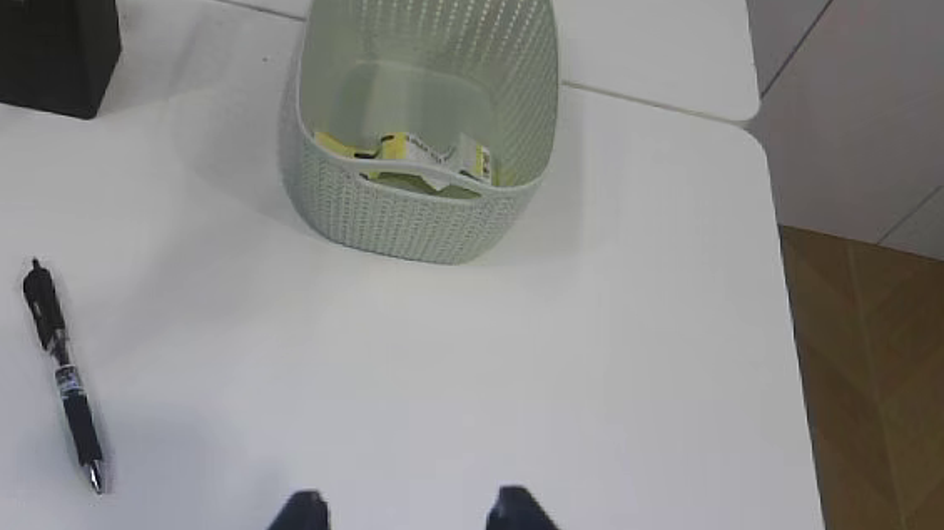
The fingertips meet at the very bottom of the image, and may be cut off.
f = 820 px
The separation between the fingertips and the pen near <39, 290> measures 396 mm.
